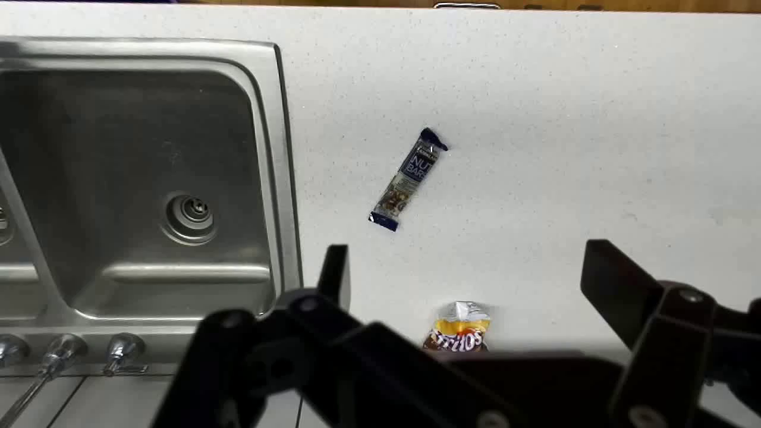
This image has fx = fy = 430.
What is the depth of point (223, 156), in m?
0.756
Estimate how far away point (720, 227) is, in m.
0.696
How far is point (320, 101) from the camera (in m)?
0.590
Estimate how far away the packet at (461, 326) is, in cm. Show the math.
Actual size ~ 9.0 cm
Edges: (434, 324), (487, 328)
Size in pixels = sqrt((487 - 434)**2 + (328 - 324)**2) = 53 px
Distance from the camera = focal length * actual size / size in pixels = 430 * 9.0 / 53 = 73.0 cm
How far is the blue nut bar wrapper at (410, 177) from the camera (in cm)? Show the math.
Actual size ~ 16.2 cm
Edges: (381, 225), (437, 136)
Size in pixels = sqrt((437 - 381)**2 + (225 - 136)**2) = 105 px
Distance from the camera = focal length * actual size / size in pixels = 430 * 16.2 / 105 = 66.3 cm
